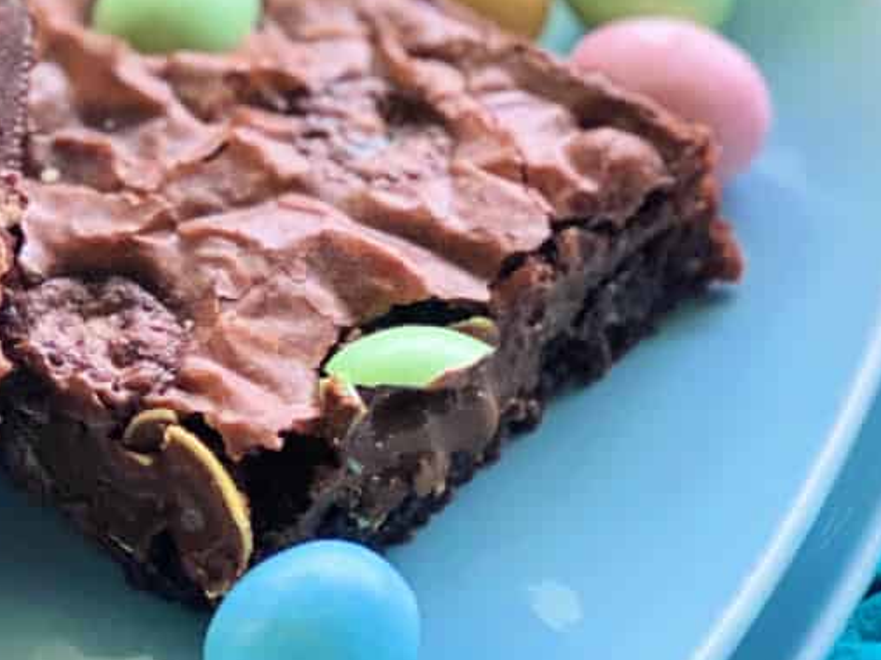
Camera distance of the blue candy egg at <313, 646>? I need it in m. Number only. 0.413
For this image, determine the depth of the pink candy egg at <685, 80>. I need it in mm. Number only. 469
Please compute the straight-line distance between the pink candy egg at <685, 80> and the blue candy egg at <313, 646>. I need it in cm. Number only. 8.4
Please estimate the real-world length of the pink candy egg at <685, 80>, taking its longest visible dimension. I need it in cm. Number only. 2.1
